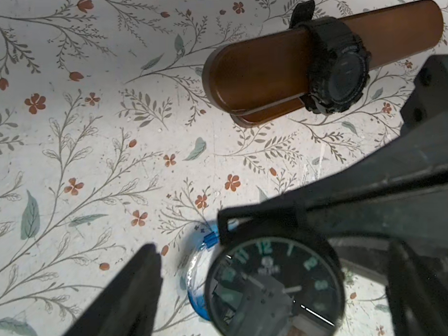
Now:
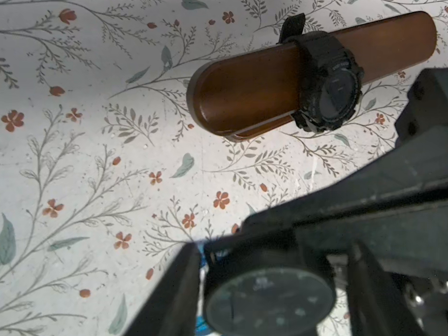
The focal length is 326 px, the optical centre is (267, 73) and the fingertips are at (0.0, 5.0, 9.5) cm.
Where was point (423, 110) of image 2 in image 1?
[430, 96]
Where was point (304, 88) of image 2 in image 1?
[314, 70]
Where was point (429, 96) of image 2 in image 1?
[437, 82]
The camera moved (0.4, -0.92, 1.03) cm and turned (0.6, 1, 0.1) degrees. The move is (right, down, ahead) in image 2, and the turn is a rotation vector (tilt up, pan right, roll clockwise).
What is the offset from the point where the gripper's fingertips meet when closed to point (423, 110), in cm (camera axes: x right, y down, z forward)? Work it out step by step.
Same point in image 1: (430, 96)
Lens distortion: small, but non-square pixels can throw off triangulation
Depth ≈ 13.1 cm
Right of the camera = (x - centre x) · depth / focal length = (423 - 267) · 13.1 / 326 = 6.3 cm
Down from the camera = (y - centre y) · depth / focal length = (110 - 73) · 13.1 / 326 = 1.5 cm
From the fingertips = (right, down, depth) - fingertips = (6.3, 1.5, 13.1) - (0.0, 5.0, 9.5) = (6.3, -3.5, 3.6) cm
Would the fingertips close on that exact spot? no
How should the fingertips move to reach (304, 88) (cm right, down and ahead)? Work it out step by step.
Same point in image 1: (314, 70)
Lens distortion: small, but non-square pixels can throw off triangulation
Depth ≈ 21.8 cm
Right of the camera = (x - centre x) · depth / focal length = (304 - 267) · 21.8 / 326 = 2.5 cm
Down from the camera = (y - centre y) · depth / focal length = (88 - 73) · 21.8 / 326 = 1.0 cm
From the fingertips = (right, down, depth) - fingertips = (2.5, 1.0, 21.8) - (0.0, 5.0, 9.5) = (2.5, -4.0, 12.3) cm
Would the fingertips close on that exact spot? no
